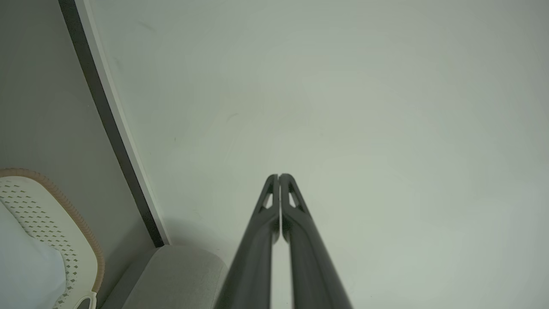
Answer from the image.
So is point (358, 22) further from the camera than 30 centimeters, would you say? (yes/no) Yes.
